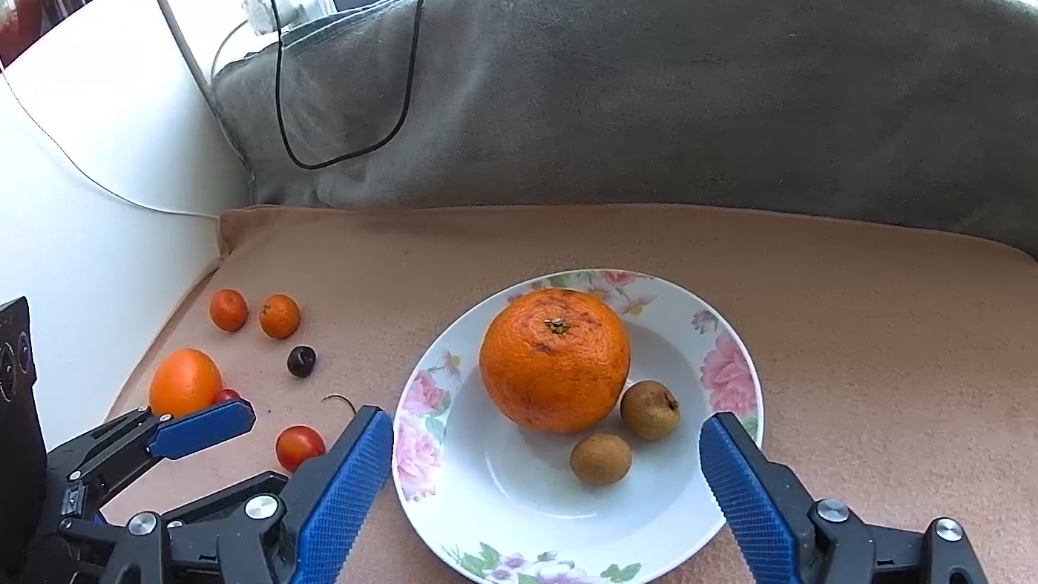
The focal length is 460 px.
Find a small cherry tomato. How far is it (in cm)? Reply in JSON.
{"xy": [298, 442], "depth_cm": 23.8}
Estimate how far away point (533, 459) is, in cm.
22.1
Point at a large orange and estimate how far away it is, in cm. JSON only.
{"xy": [553, 362], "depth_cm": 19.6}
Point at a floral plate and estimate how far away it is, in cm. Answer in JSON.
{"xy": [492, 496], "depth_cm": 20.8}
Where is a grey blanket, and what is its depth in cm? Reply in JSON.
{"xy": [829, 81], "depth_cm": 19.5}
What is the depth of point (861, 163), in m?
0.223
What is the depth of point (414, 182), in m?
0.346
